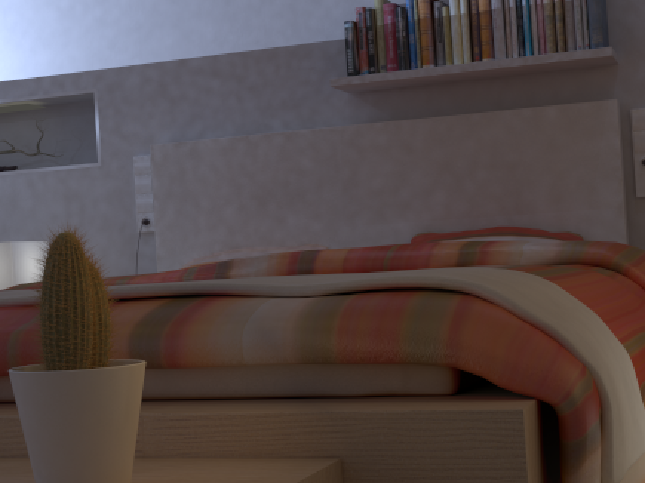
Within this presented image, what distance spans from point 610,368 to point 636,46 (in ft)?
9.16

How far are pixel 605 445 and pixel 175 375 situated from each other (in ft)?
1.78

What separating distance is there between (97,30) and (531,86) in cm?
165

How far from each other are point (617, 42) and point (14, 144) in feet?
8.13

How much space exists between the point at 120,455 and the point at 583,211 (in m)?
3.18

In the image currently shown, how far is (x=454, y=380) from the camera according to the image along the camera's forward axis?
1.62 m

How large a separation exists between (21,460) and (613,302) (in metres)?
1.27

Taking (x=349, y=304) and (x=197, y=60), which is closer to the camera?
(x=349, y=304)

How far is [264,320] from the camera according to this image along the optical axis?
1.65 metres

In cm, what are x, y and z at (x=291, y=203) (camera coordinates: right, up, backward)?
(-11, 13, -462)

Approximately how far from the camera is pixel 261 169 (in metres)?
4.65

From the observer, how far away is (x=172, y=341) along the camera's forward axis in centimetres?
167

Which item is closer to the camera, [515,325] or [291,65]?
[515,325]

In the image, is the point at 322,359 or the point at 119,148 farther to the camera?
the point at 119,148

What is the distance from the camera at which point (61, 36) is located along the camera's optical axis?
16.4 feet

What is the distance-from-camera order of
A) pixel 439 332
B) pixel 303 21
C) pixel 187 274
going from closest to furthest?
pixel 439 332
pixel 187 274
pixel 303 21

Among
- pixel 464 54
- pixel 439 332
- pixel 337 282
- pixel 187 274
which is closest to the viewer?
pixel 439 332

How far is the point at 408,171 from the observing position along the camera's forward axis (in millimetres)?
4492

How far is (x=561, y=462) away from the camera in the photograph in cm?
154

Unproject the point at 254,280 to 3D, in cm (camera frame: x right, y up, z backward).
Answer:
(-10, -6, -191)

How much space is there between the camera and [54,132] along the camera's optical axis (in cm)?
535

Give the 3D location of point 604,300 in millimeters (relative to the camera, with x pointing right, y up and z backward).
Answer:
(510, -106, -2447)

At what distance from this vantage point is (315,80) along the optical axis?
15.4 feet
